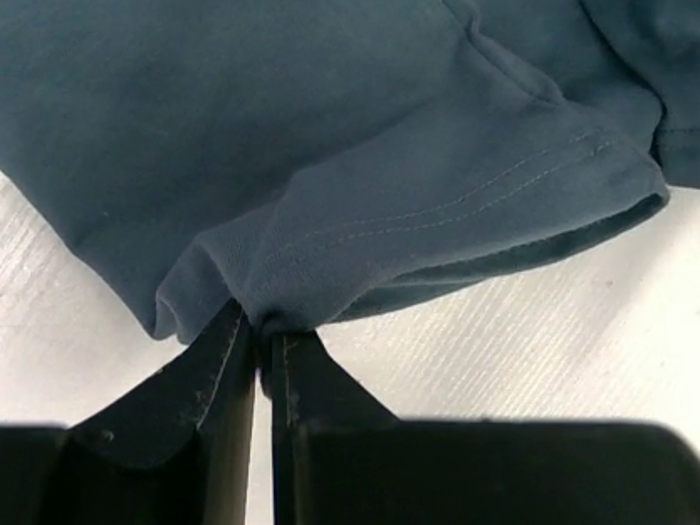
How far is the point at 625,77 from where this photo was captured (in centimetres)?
22.0

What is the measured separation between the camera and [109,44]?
0.165 m

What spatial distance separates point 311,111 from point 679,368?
181 millimetres

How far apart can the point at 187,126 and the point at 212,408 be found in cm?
11.1

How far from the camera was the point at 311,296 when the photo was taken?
141 millimetres

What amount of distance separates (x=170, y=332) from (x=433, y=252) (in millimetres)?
78

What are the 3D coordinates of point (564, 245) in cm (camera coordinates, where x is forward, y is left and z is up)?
(20.7, -6.5, 0.5)

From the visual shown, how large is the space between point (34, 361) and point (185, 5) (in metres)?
0.110

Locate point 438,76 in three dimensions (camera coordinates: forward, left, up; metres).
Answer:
(0.197, -0.026, 0.056)

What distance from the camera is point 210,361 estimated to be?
0.345 feet

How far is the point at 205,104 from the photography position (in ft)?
0.583

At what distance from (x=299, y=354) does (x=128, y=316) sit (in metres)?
0.100

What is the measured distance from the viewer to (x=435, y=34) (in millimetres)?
195

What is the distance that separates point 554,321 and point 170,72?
0.515ft

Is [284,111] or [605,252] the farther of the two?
[605,252]

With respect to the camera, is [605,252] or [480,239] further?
[605,252]

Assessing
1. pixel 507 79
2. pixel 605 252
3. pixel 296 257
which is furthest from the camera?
pixel 605 252

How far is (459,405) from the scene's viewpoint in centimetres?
23.8

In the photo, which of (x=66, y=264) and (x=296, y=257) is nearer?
(x=296, y=257)

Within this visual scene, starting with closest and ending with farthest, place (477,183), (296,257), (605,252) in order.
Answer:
(296,257)
(477,183)
(605,252)

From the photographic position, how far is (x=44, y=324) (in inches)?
7.22

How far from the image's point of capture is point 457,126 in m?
0.188

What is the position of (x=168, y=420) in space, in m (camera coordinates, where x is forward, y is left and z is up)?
(0.081, 0.023, -0.020)
